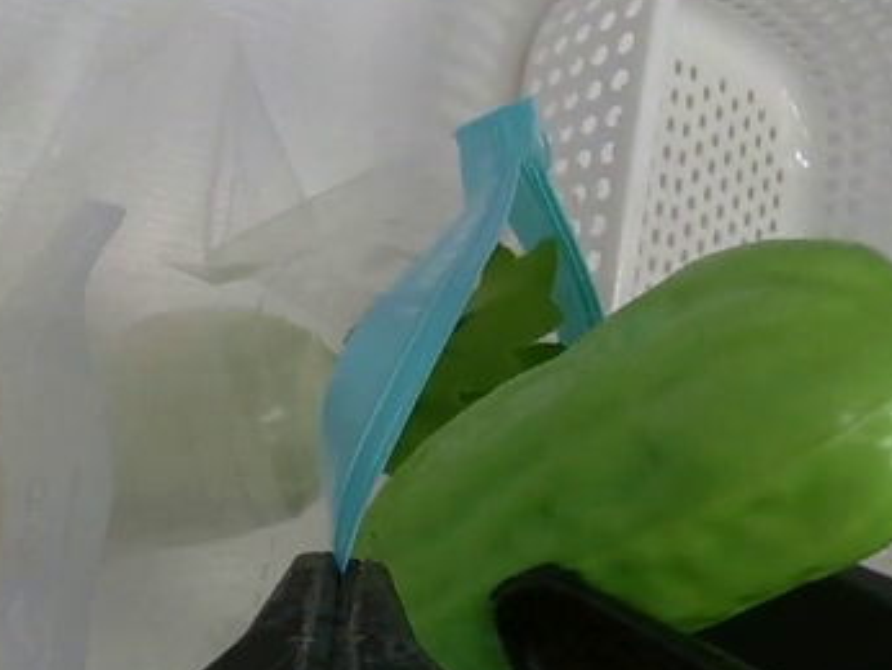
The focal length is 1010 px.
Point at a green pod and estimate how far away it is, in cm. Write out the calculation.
Position in the image: (761, 418)
Opposite edges: (726, 252), (856, 563)
Apparent size = √((856 - 726)² + (563 - 252)²) = 337 px
Physical size ≈ 4.6 cm
Depth = focal length × physical size / apparent size = 1010 × 4.6 / 337 = 13.8 cm
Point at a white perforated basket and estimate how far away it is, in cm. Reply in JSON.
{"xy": [782, 70], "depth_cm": 45.8}
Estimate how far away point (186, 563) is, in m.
0.322
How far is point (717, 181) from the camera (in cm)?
45.1
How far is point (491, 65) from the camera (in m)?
0.369
